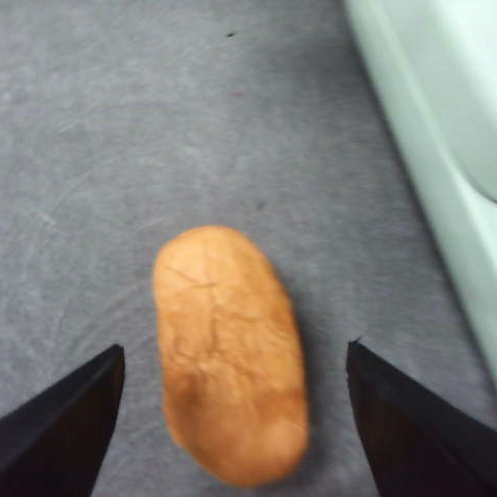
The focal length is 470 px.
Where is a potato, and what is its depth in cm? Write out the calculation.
Location: (229, 353)
Opposite edges: (161, 362), (302, 350)
Apparent span = sqrt((302 - 161)^2 + (362 - 350)^2) = 142 px
True span: about 4.7 cm
Distance = focal length * true span / apparent span = 470 * 4.7 / 142 = 15.6 cm
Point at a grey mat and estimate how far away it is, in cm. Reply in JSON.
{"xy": [104, 155], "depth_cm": 22.6}
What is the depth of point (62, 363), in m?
0.19
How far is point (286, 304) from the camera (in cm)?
16.4
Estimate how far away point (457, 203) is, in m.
0.17
